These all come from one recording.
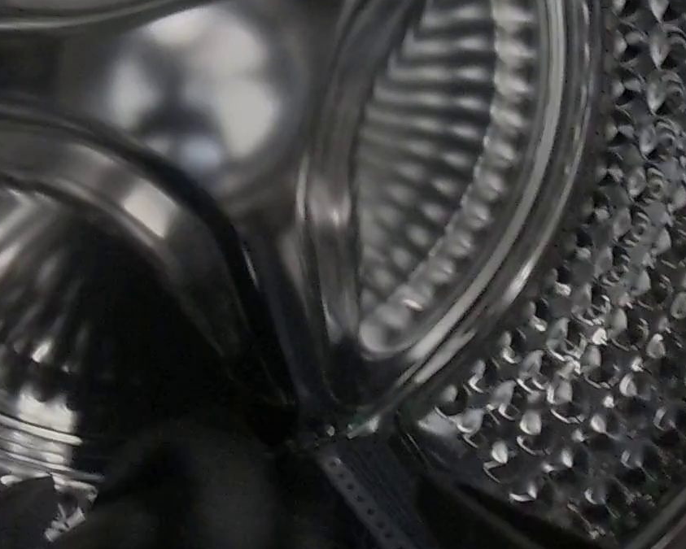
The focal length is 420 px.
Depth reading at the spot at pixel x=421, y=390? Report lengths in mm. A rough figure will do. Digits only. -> 302
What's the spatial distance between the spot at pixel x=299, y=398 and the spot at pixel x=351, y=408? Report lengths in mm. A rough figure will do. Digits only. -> 49
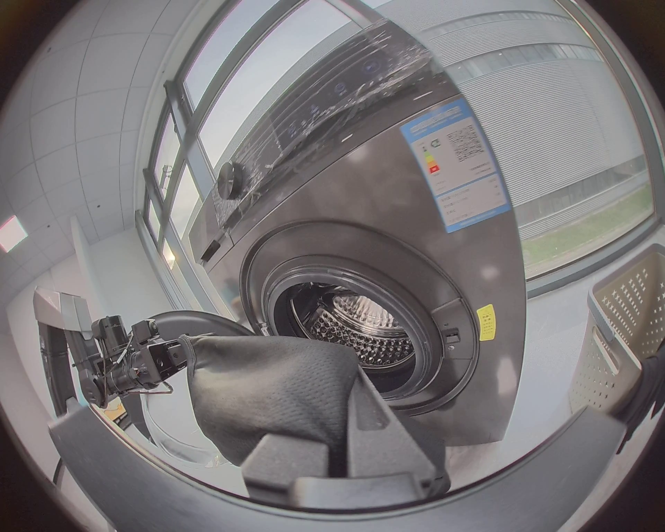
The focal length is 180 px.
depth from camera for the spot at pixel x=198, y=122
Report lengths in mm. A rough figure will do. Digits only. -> 1051
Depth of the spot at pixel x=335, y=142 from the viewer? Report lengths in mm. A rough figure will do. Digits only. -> 162
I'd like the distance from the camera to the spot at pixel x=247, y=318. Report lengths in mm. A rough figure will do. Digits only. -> 403
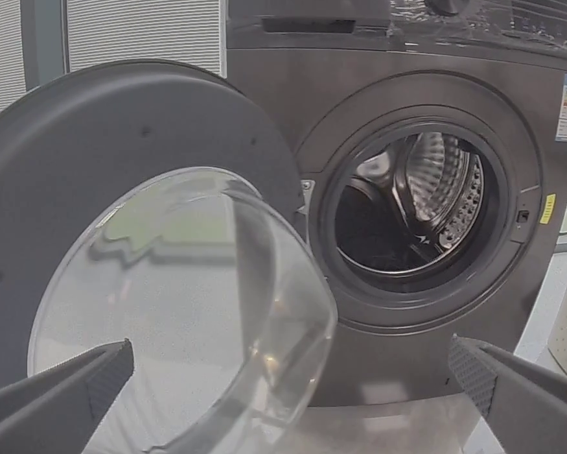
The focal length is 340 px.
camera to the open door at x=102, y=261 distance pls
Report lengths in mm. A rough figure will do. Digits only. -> 215
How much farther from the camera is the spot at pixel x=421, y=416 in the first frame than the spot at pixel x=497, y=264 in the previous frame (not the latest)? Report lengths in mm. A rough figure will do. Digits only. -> 155
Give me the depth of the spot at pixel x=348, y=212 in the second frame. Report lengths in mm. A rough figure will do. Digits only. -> 192
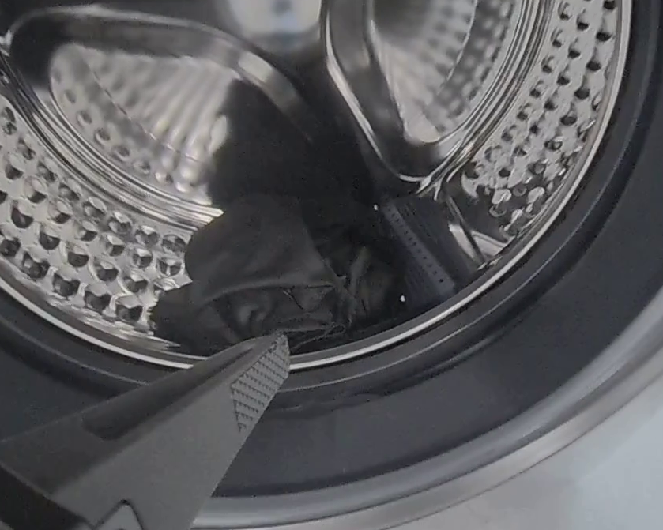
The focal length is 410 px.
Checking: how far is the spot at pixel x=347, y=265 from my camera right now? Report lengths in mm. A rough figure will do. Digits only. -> 329
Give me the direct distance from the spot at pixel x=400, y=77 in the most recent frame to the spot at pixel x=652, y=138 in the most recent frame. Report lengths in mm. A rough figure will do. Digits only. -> 271
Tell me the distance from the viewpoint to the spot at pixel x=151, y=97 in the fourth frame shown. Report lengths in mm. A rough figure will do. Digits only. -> 345
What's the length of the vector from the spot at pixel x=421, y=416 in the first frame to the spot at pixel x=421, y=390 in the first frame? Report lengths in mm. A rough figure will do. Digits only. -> 18
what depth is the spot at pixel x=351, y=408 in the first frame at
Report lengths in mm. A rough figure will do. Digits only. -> 287
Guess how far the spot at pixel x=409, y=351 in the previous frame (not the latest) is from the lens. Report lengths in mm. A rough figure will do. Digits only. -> 635
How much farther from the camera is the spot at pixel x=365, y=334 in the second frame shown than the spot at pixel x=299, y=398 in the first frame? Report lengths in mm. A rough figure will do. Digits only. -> 286
